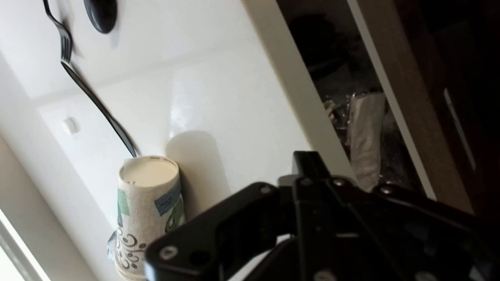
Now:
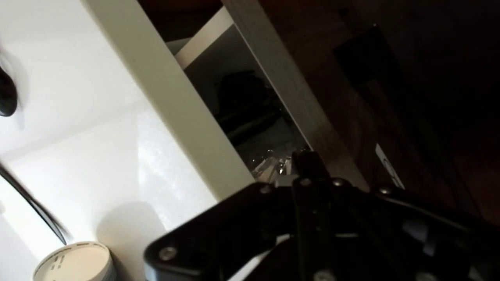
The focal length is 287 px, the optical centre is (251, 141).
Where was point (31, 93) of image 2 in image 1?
[131, 12]
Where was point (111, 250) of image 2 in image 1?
[179, 166]
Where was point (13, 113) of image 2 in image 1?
[110, 32]
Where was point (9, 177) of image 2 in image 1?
[93, 96]
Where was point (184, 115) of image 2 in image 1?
[276, 37]
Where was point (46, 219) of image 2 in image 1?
[120, 136]
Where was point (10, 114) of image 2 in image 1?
[106, 32]
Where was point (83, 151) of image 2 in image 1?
[170, 70]
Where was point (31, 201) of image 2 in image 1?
[109, 119]
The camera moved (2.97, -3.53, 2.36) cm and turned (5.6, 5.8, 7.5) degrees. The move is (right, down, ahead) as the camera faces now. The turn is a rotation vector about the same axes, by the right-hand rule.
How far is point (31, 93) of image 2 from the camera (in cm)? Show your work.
Match in image 1: (131, 12)
Lens distortion: small
Without the rotation = (131, 12) rotated by (-5.6, -5.8, -7.5) degrees = (86, 57)
Disparity in x = 86 - 31 = 55 px
Pixels from centre = 86 - 251 = -165 px
Depth = (focal length × move right - pixels from centre × move ahead) / disparity = (287 × 2.97 - (-165) × 2.36) / 55 = (852.39 - (-389.4)) / 55 = 1241.79 / 55 = 22.6 cm
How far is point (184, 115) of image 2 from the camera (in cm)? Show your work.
Match in image 1: (276, 37)
Lens distortion: small
Without the rotation = (276, 37) rotated by (-5.6, -5.8, -7.5) degrees = (235, 67)
Disparity in x = 235 - 184 = 51 px
Pixels from centre = 235 - 251 = -16 px
Depth = (focal length × move right - pixels from centre × move ahead) / disparity = (287 × 2.97 - (-16) × 2.36) / 51 = (852.39 - (-37.76)) / 51 = 890.15 / 51 = 17.5 cm
